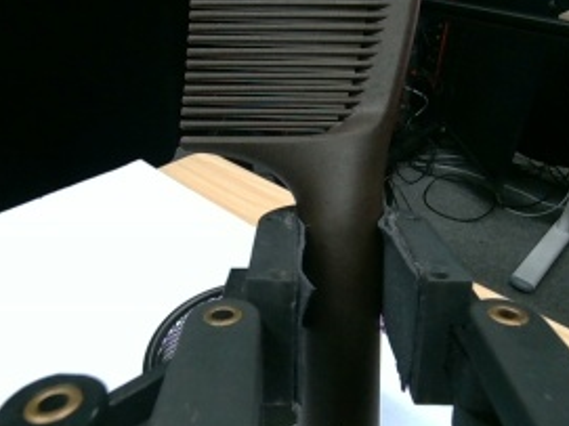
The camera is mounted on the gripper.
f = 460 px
Tell me the distance from the viewpoint to the comb @ 297,70. Answer: 0.086 m.
Depth check: is the surface at 143,82 in front of the surface at 309,49 from the camera's point of view? Answer: Nope.
Now find how far the comb @ 297,70 is from the surface at 353,349. Answer: 0.054 m.
Give the depth of the surface at 211,84 relative to the camera. Answer: 0.087 m.
